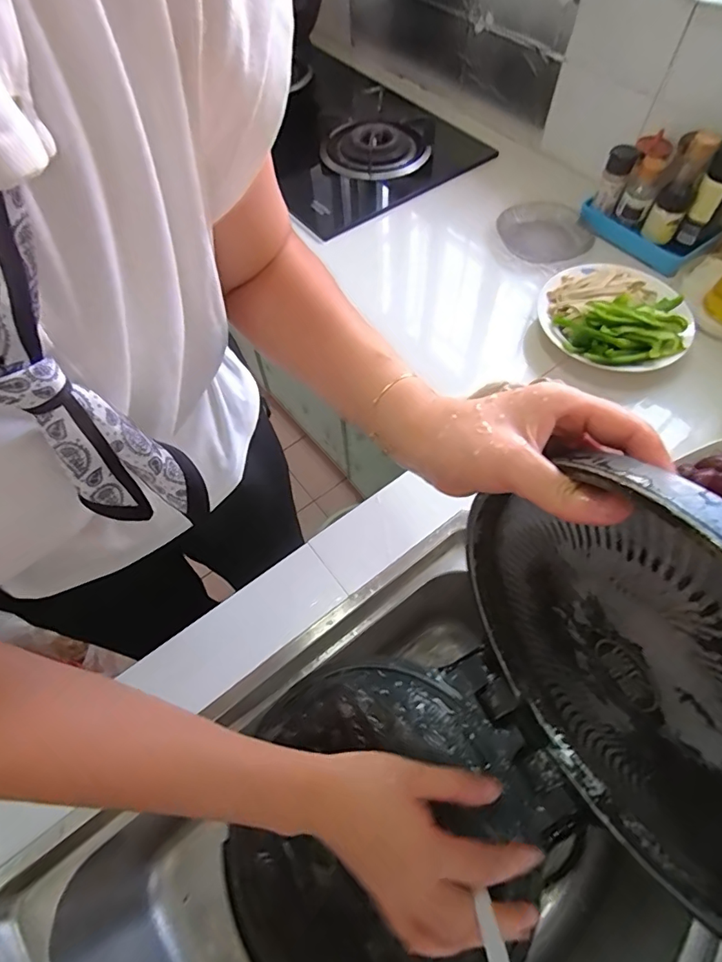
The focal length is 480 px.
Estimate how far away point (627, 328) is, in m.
0.618
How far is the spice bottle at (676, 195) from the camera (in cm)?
68.9
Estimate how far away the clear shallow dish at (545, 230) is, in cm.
78.5
